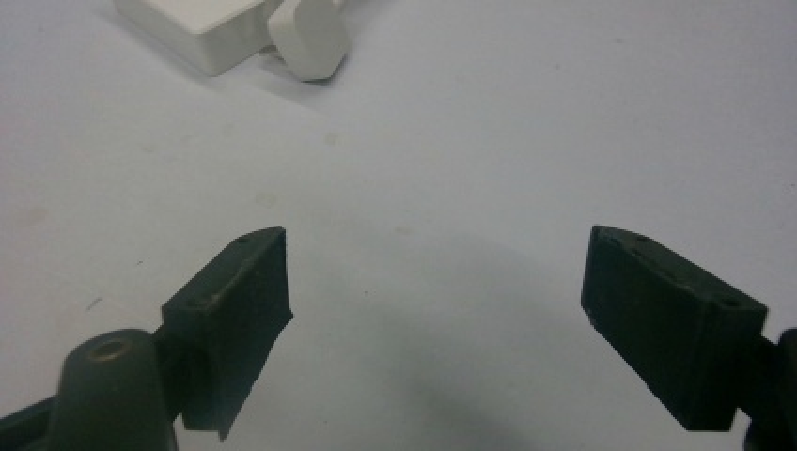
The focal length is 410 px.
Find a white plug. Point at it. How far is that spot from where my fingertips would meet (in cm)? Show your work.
Where the fingertips would meet: at (430, 248), depth: about 11.2 cm
White plug: at (215, 32), depth: about 19.2 cm
Forward = object depth - fingertip depth = 19.2 - 11.2 = 8.0 cm
Right of the fingertips: about -9.5 cm
Down from the fingertips: about -9.7 cm
Distance = sqrt(forward^2 + right^2 + down^2) = sqrt(8.0^2 + (-9.5)^2 + (-9.7)^2) = 15.8 cm
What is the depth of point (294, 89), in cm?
20.5
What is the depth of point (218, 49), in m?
0.199
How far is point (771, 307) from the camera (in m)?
0.157
